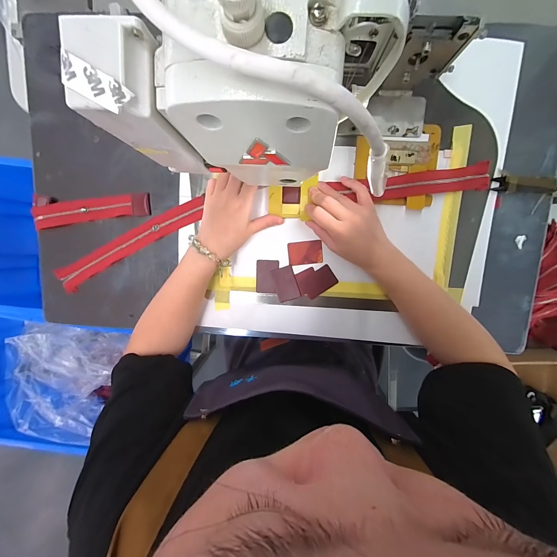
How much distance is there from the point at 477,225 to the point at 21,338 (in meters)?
1.02

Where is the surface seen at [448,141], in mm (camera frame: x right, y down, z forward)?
(242, -195, 359)

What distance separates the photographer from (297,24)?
0.382 feet

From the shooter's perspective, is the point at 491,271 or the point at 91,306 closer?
the point at 491,271

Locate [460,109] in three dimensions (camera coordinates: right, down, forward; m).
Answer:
(0.259, -0.241, 0.360)

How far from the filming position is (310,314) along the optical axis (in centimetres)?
44.3

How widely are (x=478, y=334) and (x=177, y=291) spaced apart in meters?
0.41

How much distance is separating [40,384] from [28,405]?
0.09 metres

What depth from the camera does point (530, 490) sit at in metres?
0.27

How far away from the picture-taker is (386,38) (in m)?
0.28

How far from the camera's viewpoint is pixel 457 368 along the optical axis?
1.111 feet

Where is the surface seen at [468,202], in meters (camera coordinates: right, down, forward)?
(0.279, -0.112, 0.372)

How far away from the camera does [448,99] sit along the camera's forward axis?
0.36 m

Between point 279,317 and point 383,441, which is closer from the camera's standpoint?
point 383,441

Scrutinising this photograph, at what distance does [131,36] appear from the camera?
134 mm

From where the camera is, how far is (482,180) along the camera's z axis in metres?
0.36

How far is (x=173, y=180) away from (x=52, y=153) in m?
0.19

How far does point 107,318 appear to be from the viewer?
0.42 m

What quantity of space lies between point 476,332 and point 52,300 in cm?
64.1

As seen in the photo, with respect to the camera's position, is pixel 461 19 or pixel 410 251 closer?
pixel 461 19

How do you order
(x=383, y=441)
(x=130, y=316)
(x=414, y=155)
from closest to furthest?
(x=383, y=441)
(x=414, y=155)
(x=130, y=316)

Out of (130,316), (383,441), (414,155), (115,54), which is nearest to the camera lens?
(115,54)

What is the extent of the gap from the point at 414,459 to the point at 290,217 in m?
0.31
